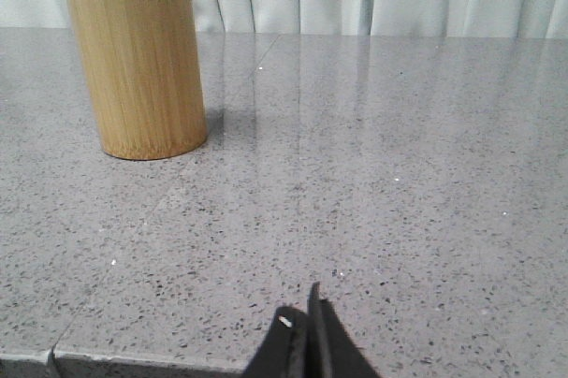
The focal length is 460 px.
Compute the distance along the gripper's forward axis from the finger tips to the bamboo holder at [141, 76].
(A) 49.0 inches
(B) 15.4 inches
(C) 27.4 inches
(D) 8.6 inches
(D)
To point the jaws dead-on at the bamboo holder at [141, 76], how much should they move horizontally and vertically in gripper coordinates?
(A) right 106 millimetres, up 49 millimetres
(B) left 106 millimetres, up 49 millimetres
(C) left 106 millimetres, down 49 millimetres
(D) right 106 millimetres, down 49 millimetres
(B)
